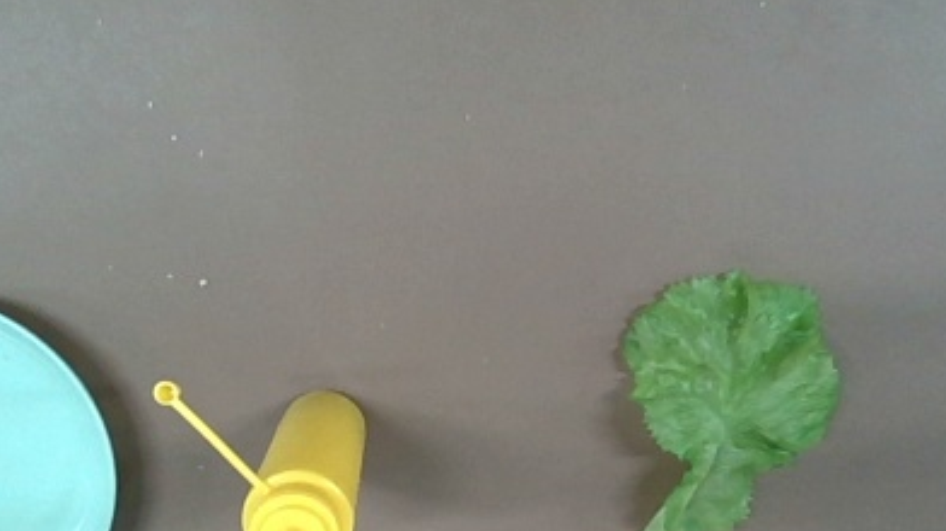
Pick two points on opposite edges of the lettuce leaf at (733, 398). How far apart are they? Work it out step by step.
Physical span ≈ 14.3 cm
Endpoints: (722, 273), (744, 519)
Span in the image = sqrt((744 - 722)^2 + (519 - 273)^2) = 247 px
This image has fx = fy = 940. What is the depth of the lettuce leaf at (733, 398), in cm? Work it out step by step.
Distance from the camera = focal length * physical span / span in the image = 940 * 14.3 / 247 = 54.4 cm
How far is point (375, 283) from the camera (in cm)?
51.2
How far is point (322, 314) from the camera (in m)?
0.517
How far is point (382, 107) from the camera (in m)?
0.487
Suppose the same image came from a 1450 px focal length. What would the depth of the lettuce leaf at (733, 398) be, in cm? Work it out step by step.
Distance from the camera = focal length * physical span / span in the image = 1450 * 14.3 / 247 = 83.9 cm
